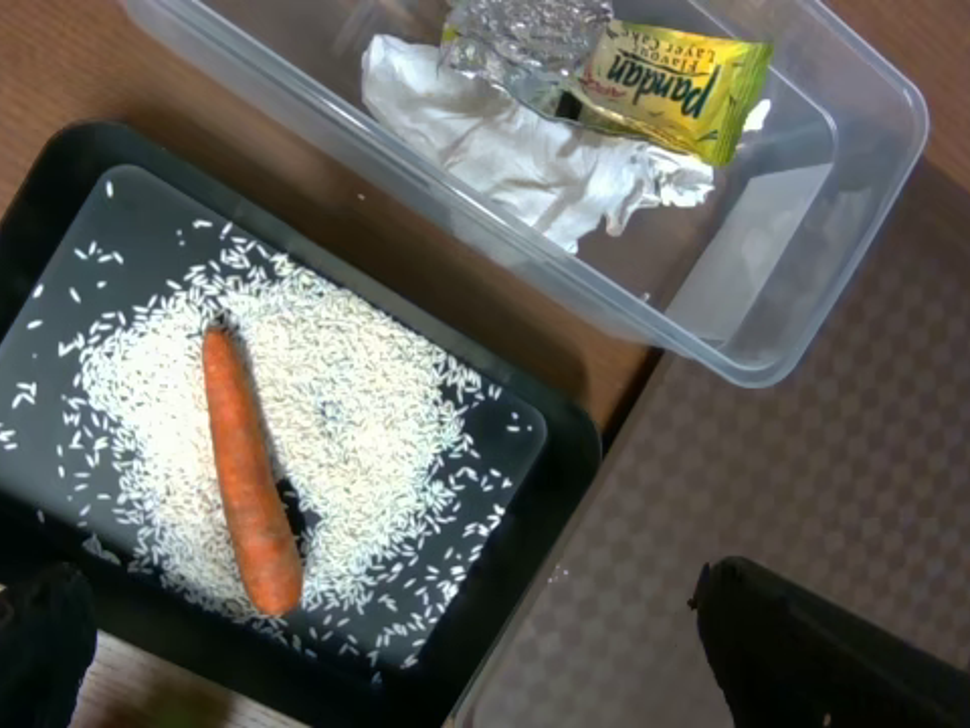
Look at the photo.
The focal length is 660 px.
Q1. Please estimate the fingertips' distance from the orange carrot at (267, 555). (Unit: mm)
A1. 211 millimetres

Q2. Please estimate the fingertips' distance from the black rice tray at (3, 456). (Unit: mm)
A2. 267 millimetres

